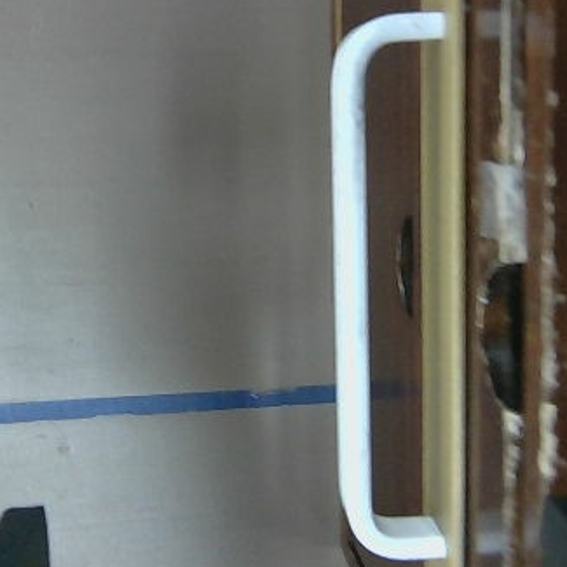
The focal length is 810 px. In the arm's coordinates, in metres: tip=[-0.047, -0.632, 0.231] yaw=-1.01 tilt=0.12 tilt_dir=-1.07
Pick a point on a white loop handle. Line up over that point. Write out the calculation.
White loop handle: pixel (402, 539)
Spot straight below the gripper: (197, 289)
Error right in the picture ≈ 0.051 m
Error up in the picture ≈ -0.051 m
Picture right, in the arm's axes = (cos(yaw), sin(yaw)) = (cos(-1.01), sin(-1.01)) = (0.532, -0.847)
Picture up, in the arm's axes = (-sin(yaw), cos(yaw)) = (0.847, 0.532)
Move = error right * picture right + error up * picture up = 0.051 * (0.532, -0.847) + (-0.051) * (0.847, 0.532) = (-0.016, -0.070) m
Target = tip + move = (-0.047, -0.632) + (-0.016, -0.070) = (-0.063, -0.702) m
Distance to move = sqrt((-0.016)^2 + (-0.070)^2) = 0.072 m
Already lined up (within 0.02 m)? 0.072 >= 0.02, so no
